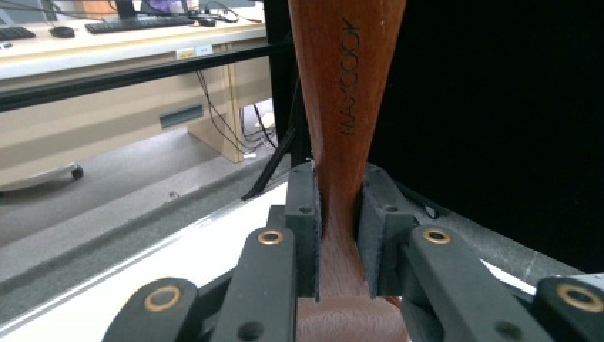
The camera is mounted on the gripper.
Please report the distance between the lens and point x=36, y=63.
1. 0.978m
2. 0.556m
1.

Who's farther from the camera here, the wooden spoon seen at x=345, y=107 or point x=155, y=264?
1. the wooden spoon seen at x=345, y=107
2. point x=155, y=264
2.

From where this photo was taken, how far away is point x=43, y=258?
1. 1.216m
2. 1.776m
1.

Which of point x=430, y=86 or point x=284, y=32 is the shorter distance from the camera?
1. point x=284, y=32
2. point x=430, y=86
2.

